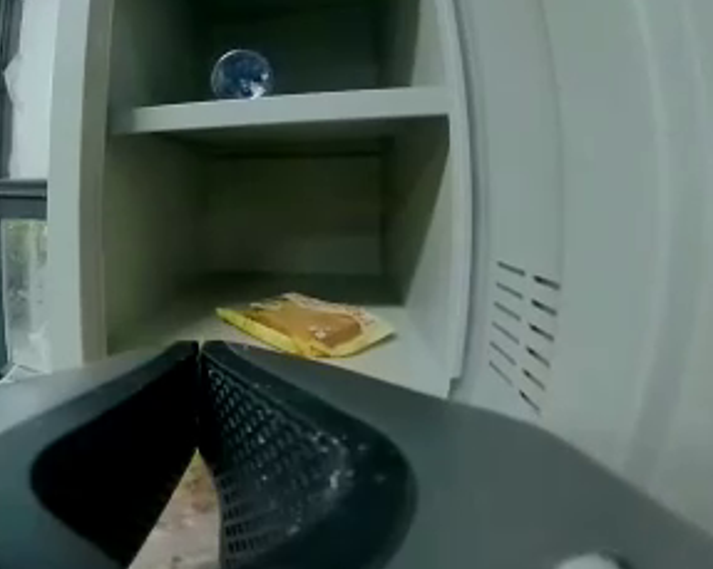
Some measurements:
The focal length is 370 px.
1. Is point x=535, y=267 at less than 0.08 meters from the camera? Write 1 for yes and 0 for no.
0
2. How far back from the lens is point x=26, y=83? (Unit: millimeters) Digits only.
746
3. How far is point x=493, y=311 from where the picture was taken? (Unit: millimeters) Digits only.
221
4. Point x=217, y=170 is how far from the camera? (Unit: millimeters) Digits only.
580
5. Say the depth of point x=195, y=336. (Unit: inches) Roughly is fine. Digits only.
13
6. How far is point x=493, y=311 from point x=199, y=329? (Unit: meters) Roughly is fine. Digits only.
0.26
